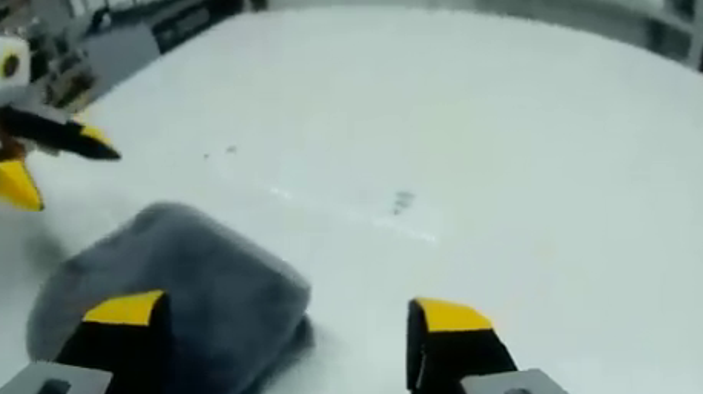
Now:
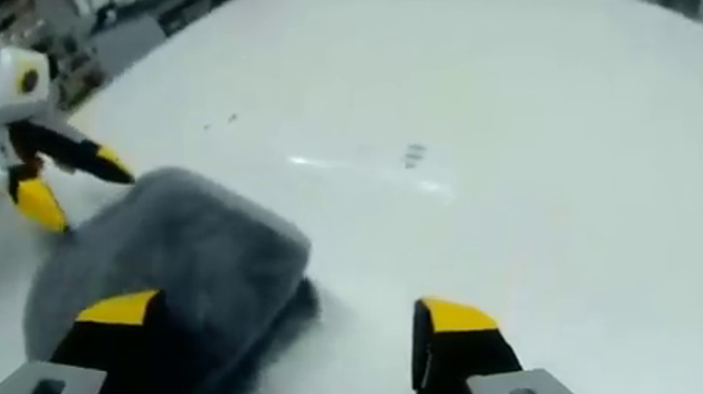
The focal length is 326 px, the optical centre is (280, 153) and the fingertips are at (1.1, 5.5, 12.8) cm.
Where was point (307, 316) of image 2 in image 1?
[305, 351]
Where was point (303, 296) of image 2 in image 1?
[301, 332]
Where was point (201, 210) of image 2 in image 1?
[205, 246]
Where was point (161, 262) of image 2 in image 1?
[168, 287]
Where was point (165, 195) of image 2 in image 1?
[166, 228]
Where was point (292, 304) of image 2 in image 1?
[292, 339]
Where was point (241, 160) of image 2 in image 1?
[240, 192]
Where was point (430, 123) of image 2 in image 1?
[422, 165]
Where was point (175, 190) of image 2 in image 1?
[177, 225]
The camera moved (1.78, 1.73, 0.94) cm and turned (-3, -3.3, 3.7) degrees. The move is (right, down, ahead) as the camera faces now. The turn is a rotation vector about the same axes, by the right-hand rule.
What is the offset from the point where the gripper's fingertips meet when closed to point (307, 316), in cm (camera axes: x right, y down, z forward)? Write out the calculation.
Same point in image 1: (305, 351)
Lens distortion: too large to triangulate
Depth by eye ≈ 17.1 cm
Right of the camera ≈ 1.6 cm
Down from the camera ≈ 9.4 cm
From the fingertips = (right, down, depth) - fingertips = (1.6, 9.4, 17.1) - (1.1, 5.5, 12.8) = (0.5, 3.9, 4.3) cm
Would the fingertips close on that exact spot? no
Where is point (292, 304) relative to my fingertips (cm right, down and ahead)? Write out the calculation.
Same point in image 1: (292, 339)
Lens distortion: large, but it mostly cancels out here
Corrected for the turn = (292, 339) rotated by (3, 3.3, -3.7) degrees = (321, 316)
Parallax in x = 321 - 292 = 29 px
Pixels from centre = 321 - 280 = 41 px
Depth = (focal length · move right - pixels from centre · move ahead) / parallax = (326 · 1.78 - 41 · 0.94) / 29 = (580.28 - 38.54) / 29 = 541.74 / 29 = 18.7 cm
Right of the camera ≈ 0.7 cm
Down from the camera ≈ 9.4 cm
From the fingertips = (right, down, depth) - fingertips = (0.7, 9.4, 18.7) - (1.1, 5.5, 12.8) = (-0.4, 3.9, 5.9) cm
Would the fingertips close on that exact spot? no
